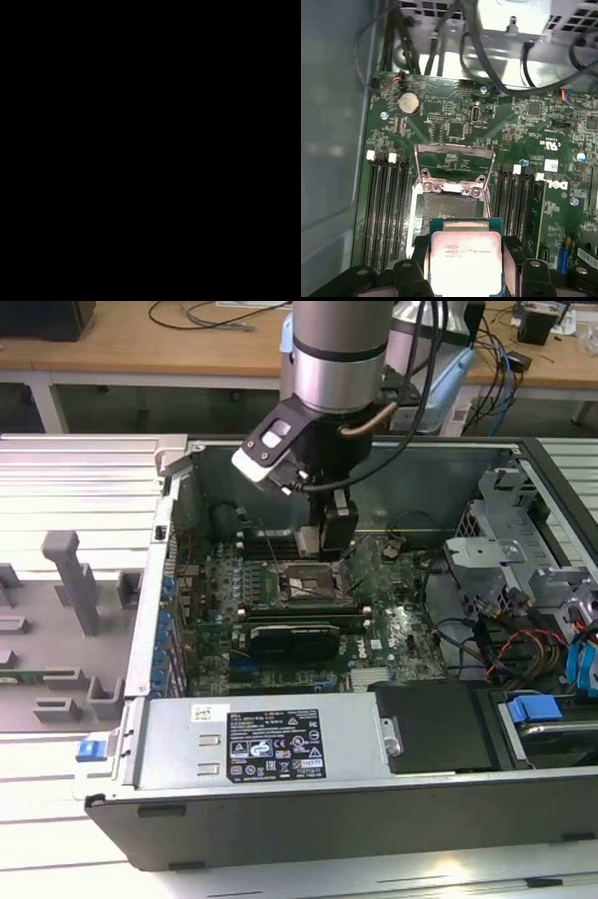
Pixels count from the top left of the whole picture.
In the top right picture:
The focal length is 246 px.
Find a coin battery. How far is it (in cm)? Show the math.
Pixel: (408, 103)
Endpoints: (399, 108), (418, 98)
Span in the image = sqrt((418 - 399)^2 + (108 - 98)^2) = 21 px
Physical span ≈ 2.1 cm
Distance from the camera = focal length * physical span / span in the image = 246 * 2.1 / 21 = 24.6 cm
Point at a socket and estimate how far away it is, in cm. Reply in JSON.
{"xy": [450, 207], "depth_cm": 23.7}
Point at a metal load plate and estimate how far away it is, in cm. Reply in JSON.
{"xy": [454, 162], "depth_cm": 24.3}
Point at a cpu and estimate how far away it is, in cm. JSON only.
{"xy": [465, 256], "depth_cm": 14.2}
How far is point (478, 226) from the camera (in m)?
0.150
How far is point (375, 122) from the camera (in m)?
0.245
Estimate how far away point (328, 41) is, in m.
0.166
